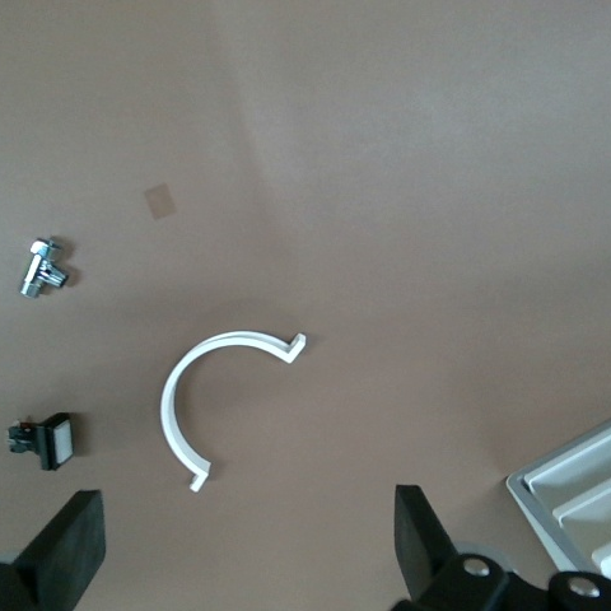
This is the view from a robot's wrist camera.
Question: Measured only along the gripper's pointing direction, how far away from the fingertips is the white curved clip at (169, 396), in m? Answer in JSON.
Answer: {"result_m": 0.325}

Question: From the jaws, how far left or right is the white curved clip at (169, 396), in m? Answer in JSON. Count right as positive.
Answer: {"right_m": -0.103}

